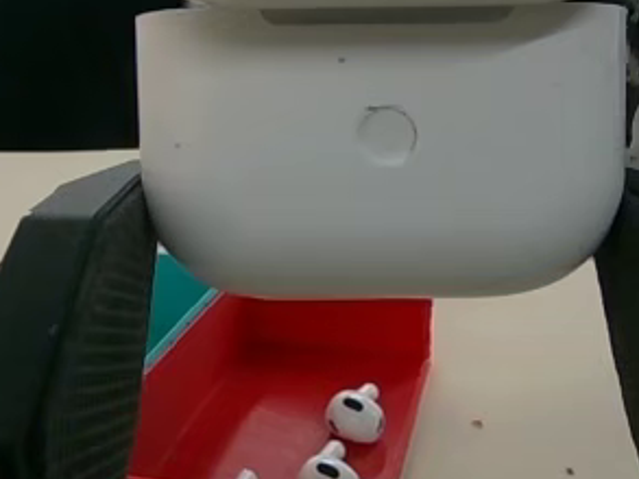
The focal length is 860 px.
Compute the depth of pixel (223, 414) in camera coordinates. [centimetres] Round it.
33 centimetres
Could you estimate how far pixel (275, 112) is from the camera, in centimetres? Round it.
8 centimetres
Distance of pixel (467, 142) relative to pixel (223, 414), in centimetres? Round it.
27 centimetres
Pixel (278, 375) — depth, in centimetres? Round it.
36 centimetres
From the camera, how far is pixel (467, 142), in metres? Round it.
0.08 metres
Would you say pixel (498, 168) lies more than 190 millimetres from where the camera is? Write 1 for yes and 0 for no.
0
